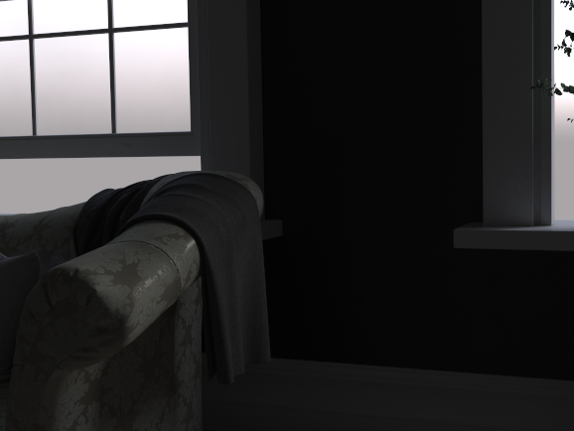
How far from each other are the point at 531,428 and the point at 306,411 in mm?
910

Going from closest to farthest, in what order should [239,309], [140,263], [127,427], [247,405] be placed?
[140,263]
[127,427]
[239,309]
[247,405]

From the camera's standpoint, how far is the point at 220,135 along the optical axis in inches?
141

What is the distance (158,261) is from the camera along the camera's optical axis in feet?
7.05

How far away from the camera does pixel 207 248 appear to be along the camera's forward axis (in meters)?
2.29

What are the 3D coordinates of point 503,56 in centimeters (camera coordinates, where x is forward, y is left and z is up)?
(311, -77, 57)

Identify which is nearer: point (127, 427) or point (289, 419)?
point (127, 427)

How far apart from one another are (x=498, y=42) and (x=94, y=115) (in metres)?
1.81

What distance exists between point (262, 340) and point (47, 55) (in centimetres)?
204

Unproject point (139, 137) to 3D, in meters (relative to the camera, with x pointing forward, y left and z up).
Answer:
(3.82, 0.64, 0.34)

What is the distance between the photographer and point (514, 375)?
3.32m

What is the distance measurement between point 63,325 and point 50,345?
62 mm

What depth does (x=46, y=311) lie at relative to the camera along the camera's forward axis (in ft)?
6.76

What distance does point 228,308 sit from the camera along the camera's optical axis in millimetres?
2390

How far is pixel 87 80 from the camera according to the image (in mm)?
3936

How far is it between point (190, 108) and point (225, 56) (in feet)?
1.02

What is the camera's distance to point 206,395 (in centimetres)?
383

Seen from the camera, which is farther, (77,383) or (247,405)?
(247,405)

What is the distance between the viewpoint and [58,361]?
2066 mm

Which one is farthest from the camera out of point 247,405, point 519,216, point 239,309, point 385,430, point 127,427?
point 247,405

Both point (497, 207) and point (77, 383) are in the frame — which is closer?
point (77, 383)

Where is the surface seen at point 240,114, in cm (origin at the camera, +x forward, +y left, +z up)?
(353, 18, 40)

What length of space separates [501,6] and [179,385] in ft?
5.64
